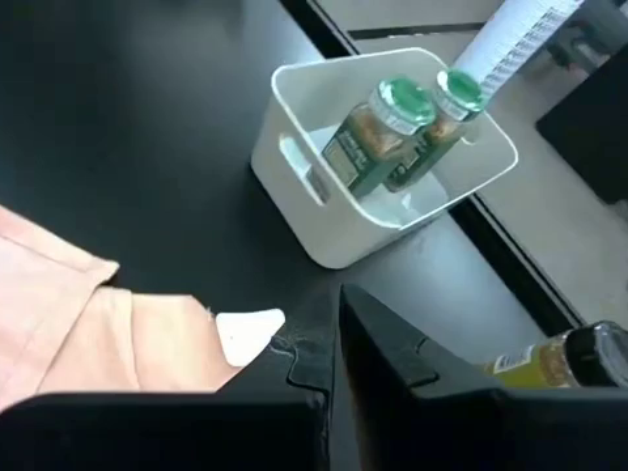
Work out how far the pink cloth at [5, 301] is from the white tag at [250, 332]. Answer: 0.134 m
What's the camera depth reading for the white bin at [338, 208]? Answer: 0.272 m
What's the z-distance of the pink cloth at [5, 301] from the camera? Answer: 0.212 m
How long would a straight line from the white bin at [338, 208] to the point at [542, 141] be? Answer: 2.513 m
